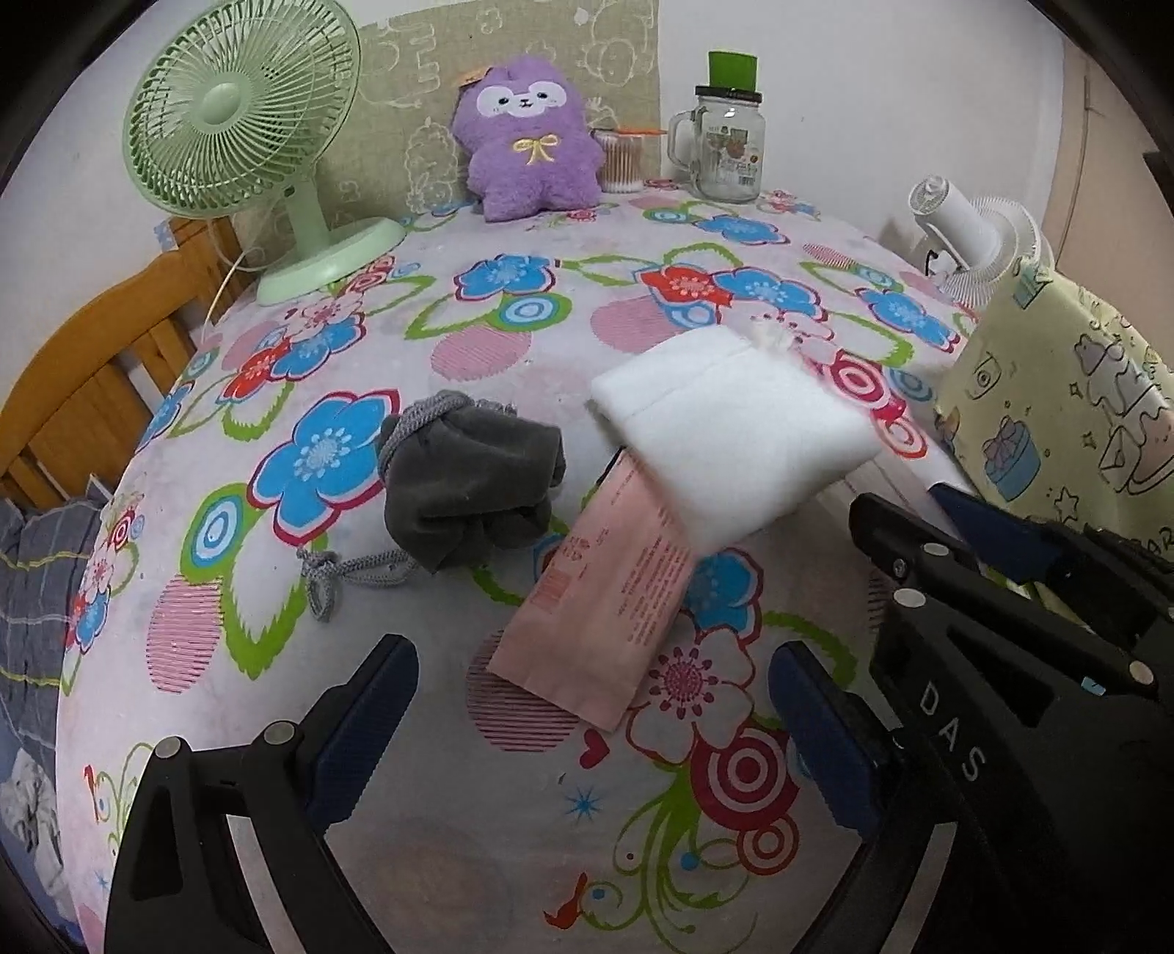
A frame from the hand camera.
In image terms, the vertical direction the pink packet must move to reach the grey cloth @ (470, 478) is up.
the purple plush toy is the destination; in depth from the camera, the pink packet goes farther
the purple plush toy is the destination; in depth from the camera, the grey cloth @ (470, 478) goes farther
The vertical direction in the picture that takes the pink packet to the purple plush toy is up.
